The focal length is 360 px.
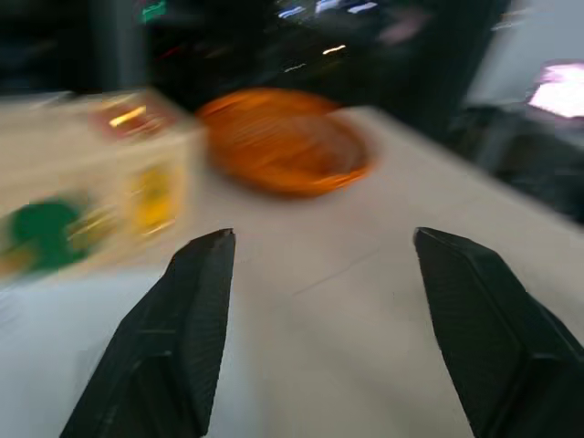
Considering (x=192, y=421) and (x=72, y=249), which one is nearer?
(x=192, y=421)

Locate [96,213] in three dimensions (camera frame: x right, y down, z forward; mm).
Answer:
(-170, -6, 310)

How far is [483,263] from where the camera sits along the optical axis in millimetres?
74

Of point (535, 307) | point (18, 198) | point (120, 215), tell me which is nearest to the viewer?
point (535, 307)

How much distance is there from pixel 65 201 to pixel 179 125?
12.5 cm

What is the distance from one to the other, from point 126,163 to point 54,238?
3.33 inches

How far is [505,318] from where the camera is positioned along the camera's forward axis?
63mm

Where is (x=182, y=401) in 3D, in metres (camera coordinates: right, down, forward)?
(-0.019, 0.032, 0.063)

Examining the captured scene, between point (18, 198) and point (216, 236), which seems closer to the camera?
point (216, 236)

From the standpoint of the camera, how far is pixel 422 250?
102 mm

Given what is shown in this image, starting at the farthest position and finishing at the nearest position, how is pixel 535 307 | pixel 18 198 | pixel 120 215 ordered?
pixel 120 215, pixel 18 198, pixel 535 307

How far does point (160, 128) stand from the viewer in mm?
340

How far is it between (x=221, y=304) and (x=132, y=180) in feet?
0.888

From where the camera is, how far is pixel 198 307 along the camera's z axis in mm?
67

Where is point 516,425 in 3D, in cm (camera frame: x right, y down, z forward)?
(3.9, 3.6, 6.3)

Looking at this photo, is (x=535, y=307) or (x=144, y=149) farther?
(x=144, y=149)

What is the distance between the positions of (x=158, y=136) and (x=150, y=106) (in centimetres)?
6.0

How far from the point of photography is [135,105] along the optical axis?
1.183ft

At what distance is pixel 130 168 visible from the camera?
0.310 metres

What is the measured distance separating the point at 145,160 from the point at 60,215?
0.081m

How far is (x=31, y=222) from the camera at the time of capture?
10.77 inches

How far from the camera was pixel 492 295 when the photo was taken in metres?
0.067

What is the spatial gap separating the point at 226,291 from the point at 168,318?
1.16 inches
